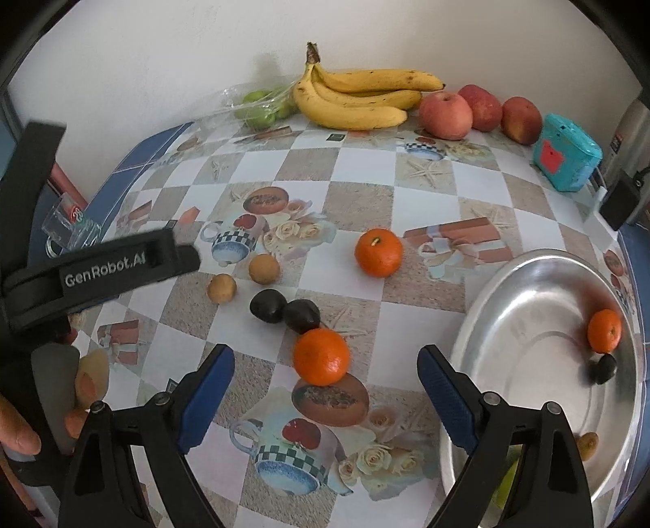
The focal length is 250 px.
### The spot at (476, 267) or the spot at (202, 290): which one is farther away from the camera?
The spot at (202, 290).

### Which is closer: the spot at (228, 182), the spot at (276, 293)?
The spot at (276, 293).

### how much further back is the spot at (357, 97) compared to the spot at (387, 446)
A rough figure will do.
16 cm.

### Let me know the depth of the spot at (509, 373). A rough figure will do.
14 cm.

